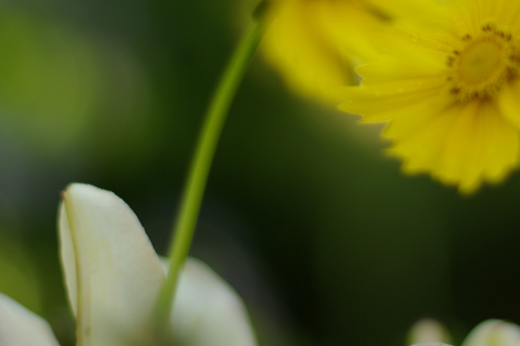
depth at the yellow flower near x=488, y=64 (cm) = 16
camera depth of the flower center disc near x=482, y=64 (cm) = 16
